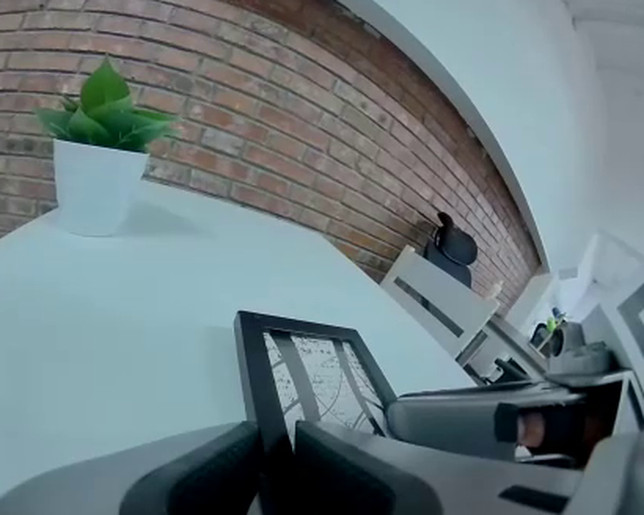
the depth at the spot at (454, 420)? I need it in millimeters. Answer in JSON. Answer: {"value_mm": 104}
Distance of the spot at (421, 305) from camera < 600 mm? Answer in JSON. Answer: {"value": false}
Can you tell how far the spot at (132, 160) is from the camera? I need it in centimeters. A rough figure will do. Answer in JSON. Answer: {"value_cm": 19}
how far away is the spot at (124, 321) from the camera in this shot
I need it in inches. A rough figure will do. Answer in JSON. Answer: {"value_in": 5}
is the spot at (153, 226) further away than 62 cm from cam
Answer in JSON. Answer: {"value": false}
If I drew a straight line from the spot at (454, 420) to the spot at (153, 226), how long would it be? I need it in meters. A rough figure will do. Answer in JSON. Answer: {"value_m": 0.38}
